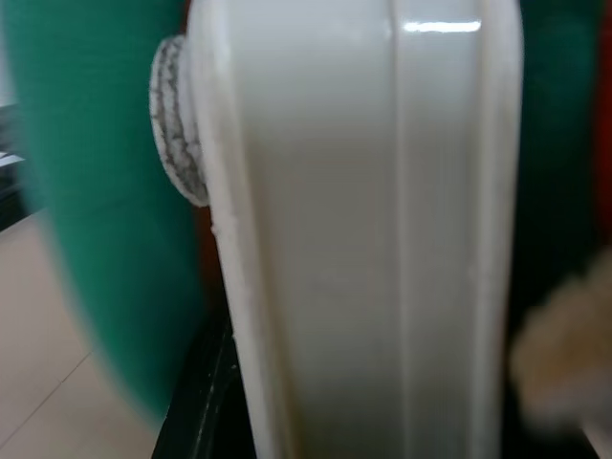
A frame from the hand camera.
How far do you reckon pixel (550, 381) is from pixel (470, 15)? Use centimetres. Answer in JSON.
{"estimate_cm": 5.2}

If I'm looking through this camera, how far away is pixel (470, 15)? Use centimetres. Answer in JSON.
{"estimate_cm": 4.8}

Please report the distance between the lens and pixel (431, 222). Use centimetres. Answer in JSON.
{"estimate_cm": 5.1}

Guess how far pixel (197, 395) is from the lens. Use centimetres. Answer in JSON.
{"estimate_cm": 5.7}

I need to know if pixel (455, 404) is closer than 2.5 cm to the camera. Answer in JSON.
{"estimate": false}

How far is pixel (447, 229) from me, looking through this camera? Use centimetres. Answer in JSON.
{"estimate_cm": 5.1}

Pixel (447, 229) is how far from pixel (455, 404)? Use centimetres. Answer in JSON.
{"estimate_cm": 2.7}

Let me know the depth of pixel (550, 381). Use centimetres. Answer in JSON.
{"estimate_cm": 5.4}

